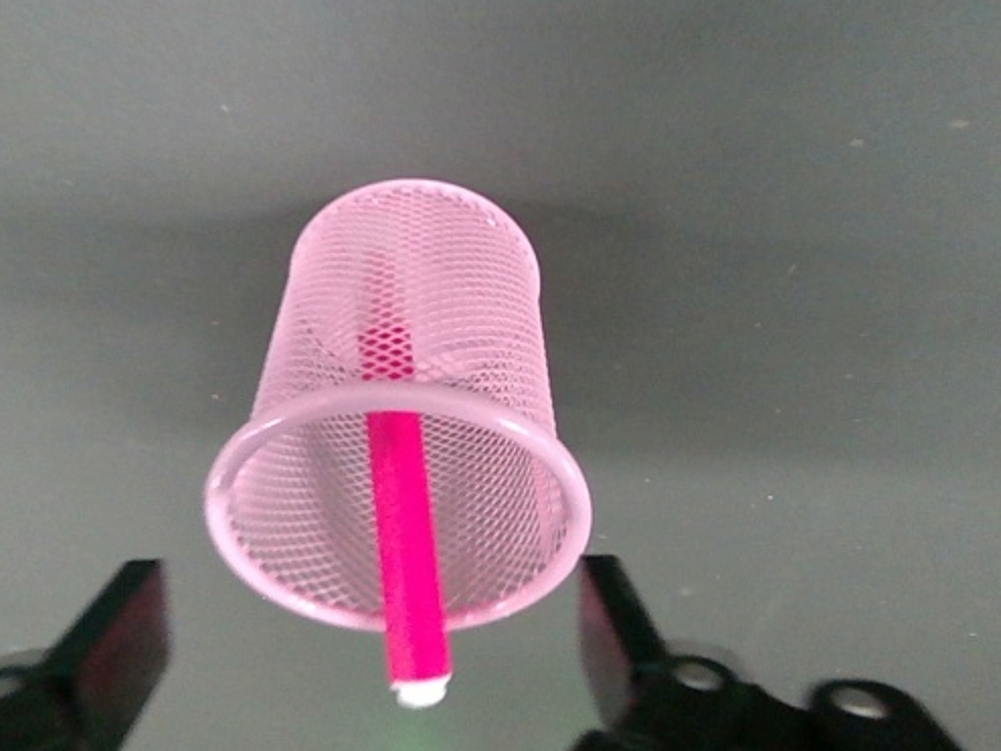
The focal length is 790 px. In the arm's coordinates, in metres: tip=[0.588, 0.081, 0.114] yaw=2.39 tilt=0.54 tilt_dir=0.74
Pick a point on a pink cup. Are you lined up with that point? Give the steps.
Pink cup: at (439, 288)
Going straight down, the gripper lands at: (389, 480)
Gap right in the image ≈ 0.013 m
Gap up in the image ≈ 0.038 m
Image right, in the arm's axes = (cos(yaw), sin(yaw)) = (cos(2.39), sin(2.39)) = (-0.731, 0.683)
Image up, in the arm's axes = (-sin(yaw), cos(yaw)) = (-0.683, -0.731)
Move = gap right * image right + gap up * image up = 0.013 * (-0.731, 0.683) + 0.038 * (-0.683, -0.731) = (-0.035, -0.019) m
New position = tip + move = (0.588, 0.081) + (-0.035, -0.019) = (0.553, 0.062) m
Length of the move = sqrt((-0.035)^2 + (-0.019)^2) = 0.040 m
Lined up (within 0.02 m)? 0.040 >= 0.02, so no
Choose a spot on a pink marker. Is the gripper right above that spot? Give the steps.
Pink marker: at (405, 551)
Going straight down, the gripper lands at: (389, 480)
Gap right in the image ≈ 0.004 m
Gap up in the image ≈ -0.014 m
Image right, in the arm's axes = (cos(yaw), sin(yaw)) = (cos(2.39), sin(2.39)) = (-0.731, 0.683)
Image up, in the arm's axes = (-sin(yaw), cos(yaw)) = (-0.683, -0.731)
Move = gap right * image right + gap up * image up = 0.004 * (-0.731, 0.683) + (-0.014) * (-0.683, -0.731) = (0.007, 0.013) m
New position = tip + move = (0.588, 0.081) + (0.007, 0.013) = (0.595, 0.094) m
Length of the move = sqrt(0.007^2 + 0.013^2) = 0.015 m
Lined up (within 0.02 m)? 0.015 < 0.02, so yes
